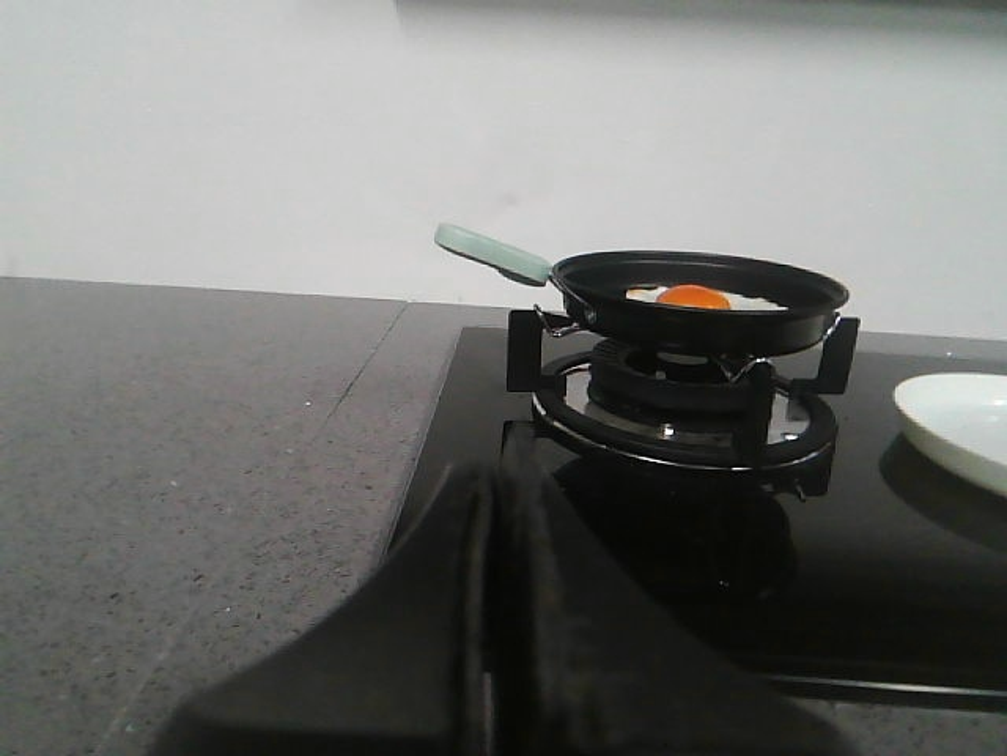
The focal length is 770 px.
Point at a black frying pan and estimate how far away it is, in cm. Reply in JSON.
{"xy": [696, 328], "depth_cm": 37.6}
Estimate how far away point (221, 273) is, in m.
0.74
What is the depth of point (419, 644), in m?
0.07
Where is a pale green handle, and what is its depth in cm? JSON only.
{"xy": [491, 254], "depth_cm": 38.1}
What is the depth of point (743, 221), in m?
0.71
